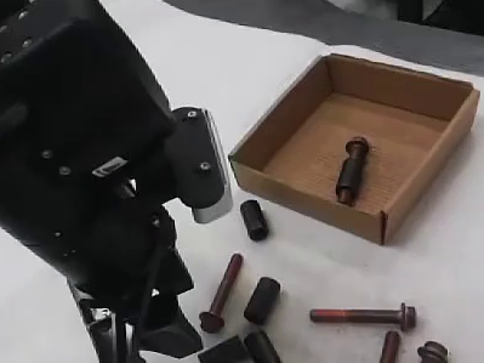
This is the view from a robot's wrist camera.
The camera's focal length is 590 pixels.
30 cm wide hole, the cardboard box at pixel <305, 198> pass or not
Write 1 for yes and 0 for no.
1

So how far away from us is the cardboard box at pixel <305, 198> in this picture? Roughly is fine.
roughly 48 cm

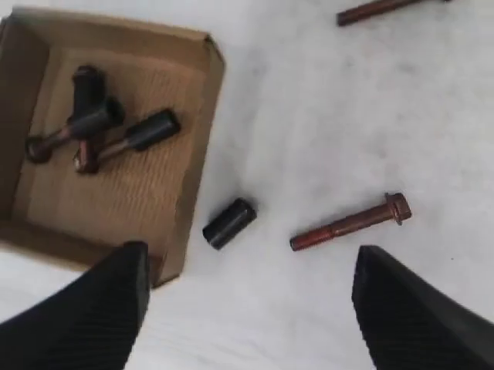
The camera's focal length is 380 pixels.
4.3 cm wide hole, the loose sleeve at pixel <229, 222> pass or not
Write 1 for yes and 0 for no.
1

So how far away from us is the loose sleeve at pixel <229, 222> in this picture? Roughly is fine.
roughly 25 cm

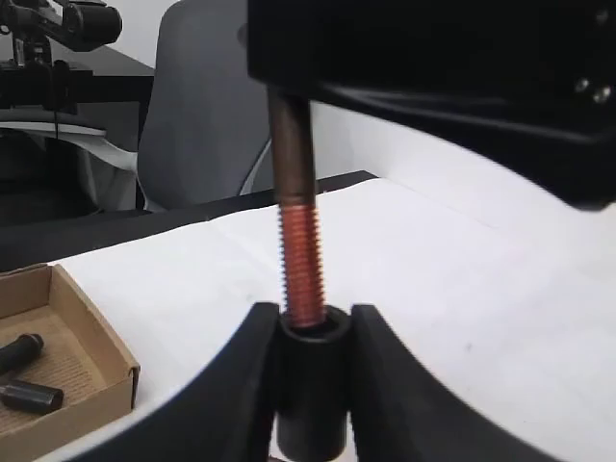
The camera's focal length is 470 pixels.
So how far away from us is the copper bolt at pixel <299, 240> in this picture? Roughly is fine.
roughly 10 cm

